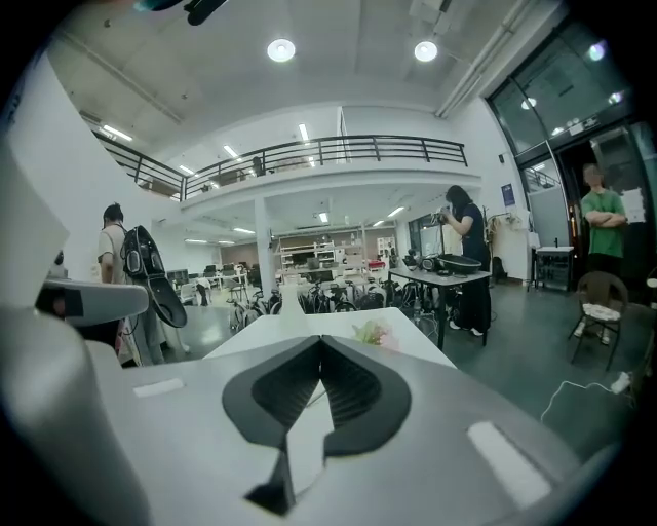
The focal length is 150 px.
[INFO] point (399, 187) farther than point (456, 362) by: 2.12m.
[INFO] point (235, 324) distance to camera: 2.02m.
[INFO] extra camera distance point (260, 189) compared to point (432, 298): 0.89m.
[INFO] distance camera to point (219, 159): 5.07m.
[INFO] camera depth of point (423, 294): 2.13m.
